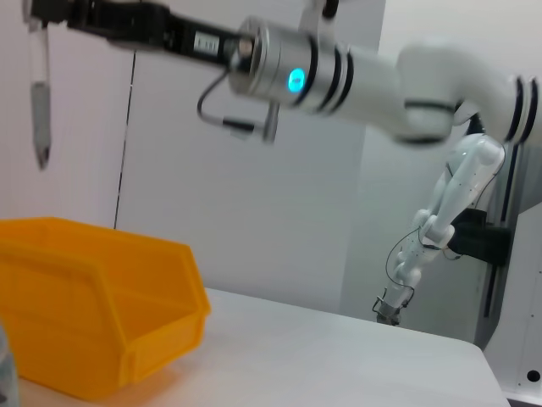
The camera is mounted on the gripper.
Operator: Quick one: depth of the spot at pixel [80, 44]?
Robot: 0.721 meters.
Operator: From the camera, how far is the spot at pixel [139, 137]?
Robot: 0.872 meters.
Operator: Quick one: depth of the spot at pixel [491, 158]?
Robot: 1.725 meters.
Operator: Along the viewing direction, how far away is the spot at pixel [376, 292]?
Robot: 2.281 meters.
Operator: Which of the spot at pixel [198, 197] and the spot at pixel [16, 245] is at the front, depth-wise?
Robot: The spot at pixel [16, 245].
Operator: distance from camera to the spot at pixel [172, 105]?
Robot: 0.860 meters.
